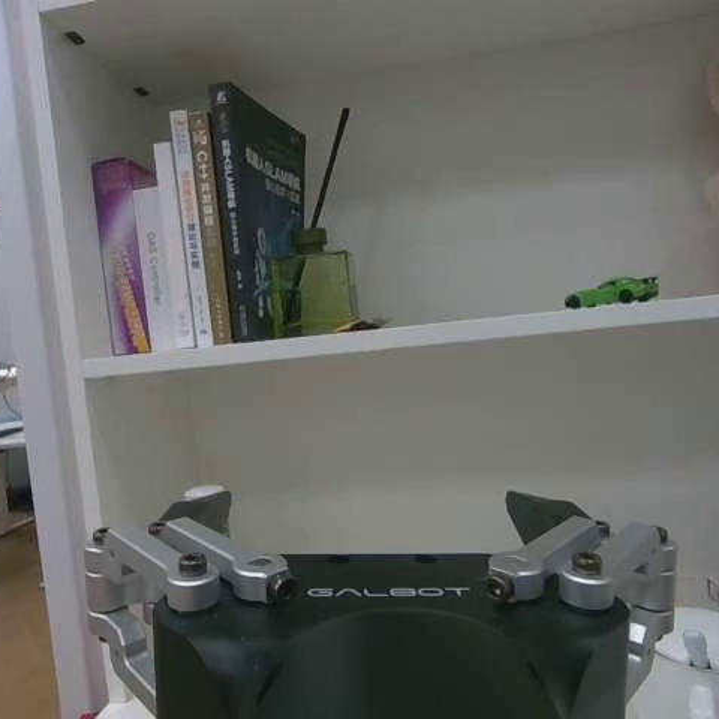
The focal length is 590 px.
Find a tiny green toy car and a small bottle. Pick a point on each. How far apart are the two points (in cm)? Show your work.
Tiny green toy car: at (625, 291), depth ≈ 52.1 cm
Small bottle: at (312, 283), depth ≈ 63.7 cm
Difference in the image plane ≈ 28.4 cm
Depth difference = 63.7 − 52.1 = 11.6 cm
Total distance = √(difference in the image plane² + depth difference²) = √(28.4² + 11.6²) = 30.7 cm
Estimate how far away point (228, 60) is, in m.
0.67
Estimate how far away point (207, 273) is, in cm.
59.2
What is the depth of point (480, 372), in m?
0.74
